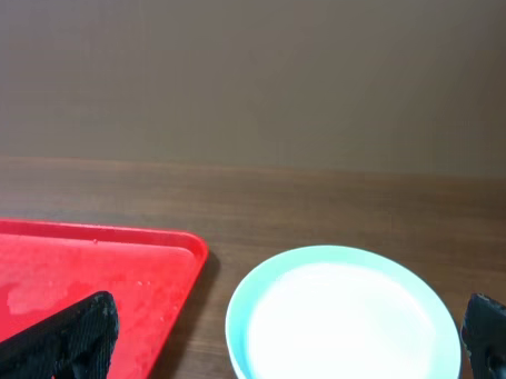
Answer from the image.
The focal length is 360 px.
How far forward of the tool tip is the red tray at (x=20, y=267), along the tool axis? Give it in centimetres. About 23.6 cm, forward only.
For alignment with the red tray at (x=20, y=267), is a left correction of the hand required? yes
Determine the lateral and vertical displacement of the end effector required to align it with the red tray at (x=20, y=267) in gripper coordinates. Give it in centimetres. It's 29.2 cm left and 17.6 cm down in the gripper's frame.
